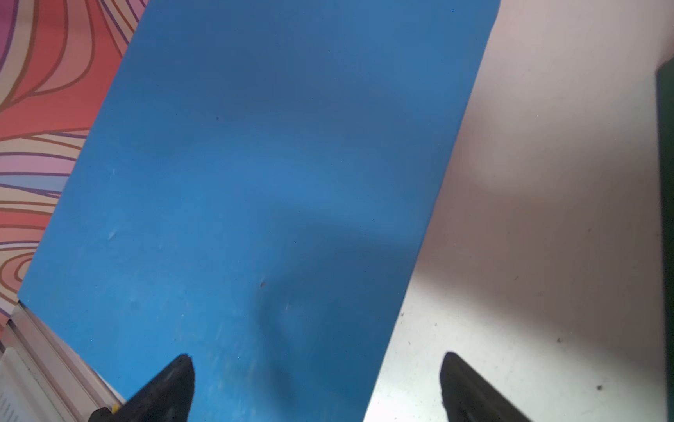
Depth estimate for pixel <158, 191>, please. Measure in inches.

6.2 inches.

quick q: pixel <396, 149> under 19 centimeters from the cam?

Yes.

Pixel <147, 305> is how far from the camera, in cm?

14.2 centimeters.

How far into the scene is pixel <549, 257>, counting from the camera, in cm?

20.6 centimeters.

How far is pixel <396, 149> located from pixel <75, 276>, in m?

0.213 meters.

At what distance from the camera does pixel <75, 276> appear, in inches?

6.3 inches.

